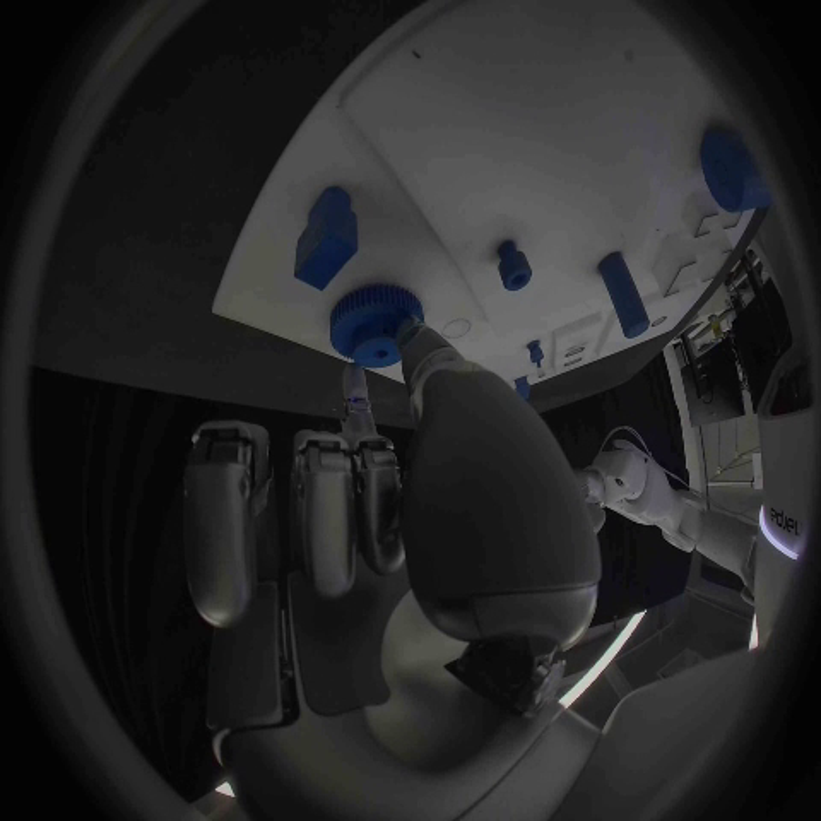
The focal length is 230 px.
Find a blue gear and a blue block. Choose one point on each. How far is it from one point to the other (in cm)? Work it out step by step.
Blue gear: pixel (366, 324), depth ≈ 12.4 cm
Blue block: pixel (329, 240), depth ≈ 6.0 cm
Difference in the image plane ≈ 0.3 cm
Depth difference = 12.4 - 6.0 = 6.4 cm
Total distance = √(difference in the image plane² + depth difference²) = √(0.3² + 6.4²) = 6.4 cm
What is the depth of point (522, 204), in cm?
6.7
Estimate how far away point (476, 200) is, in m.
0.066
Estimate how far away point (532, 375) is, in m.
0.305
